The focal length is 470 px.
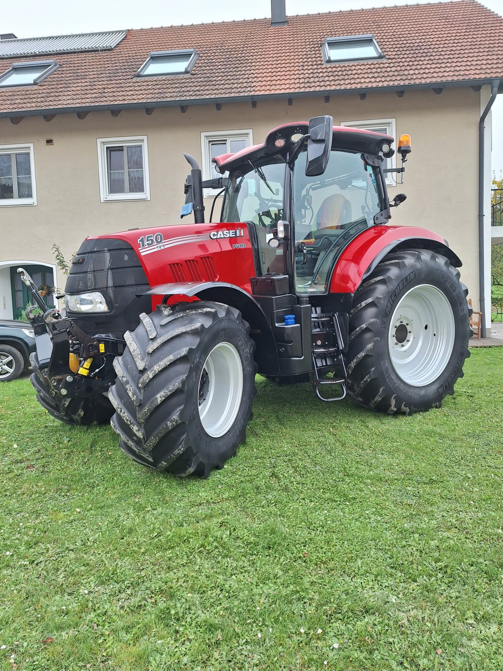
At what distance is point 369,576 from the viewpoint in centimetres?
201

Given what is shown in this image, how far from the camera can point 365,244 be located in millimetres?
4078

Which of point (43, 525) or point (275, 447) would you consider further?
point (275, 447)

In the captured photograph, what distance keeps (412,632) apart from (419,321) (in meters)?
3.24

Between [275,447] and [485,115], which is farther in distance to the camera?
[485,115]

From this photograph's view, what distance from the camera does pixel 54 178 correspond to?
10.4 metres

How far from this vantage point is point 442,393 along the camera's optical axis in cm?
431

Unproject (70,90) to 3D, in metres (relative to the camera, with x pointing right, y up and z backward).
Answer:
(-3.96, 5.36, -10.40)

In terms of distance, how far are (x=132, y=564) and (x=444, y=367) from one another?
3.34 m

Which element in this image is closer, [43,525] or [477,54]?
[43,525]

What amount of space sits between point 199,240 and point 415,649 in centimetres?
277

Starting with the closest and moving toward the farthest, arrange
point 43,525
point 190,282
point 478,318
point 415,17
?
point 43,525 < point 190,282 < point 478,318 < point 415,17

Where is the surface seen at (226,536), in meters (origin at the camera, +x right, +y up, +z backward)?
(-0.12, -0.98, -2.31)

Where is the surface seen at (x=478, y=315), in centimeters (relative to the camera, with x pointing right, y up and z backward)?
(447, 39, -937)

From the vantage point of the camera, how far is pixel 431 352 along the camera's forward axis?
451 centimetres

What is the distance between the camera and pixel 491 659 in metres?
1.61

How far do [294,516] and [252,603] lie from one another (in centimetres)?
66

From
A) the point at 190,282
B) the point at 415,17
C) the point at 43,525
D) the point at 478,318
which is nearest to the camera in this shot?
the point at 43,525

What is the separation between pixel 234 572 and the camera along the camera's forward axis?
207 centimetres

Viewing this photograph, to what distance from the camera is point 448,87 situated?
908cm

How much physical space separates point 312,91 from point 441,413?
741cm

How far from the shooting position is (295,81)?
9.60 metres

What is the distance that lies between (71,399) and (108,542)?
1591mm
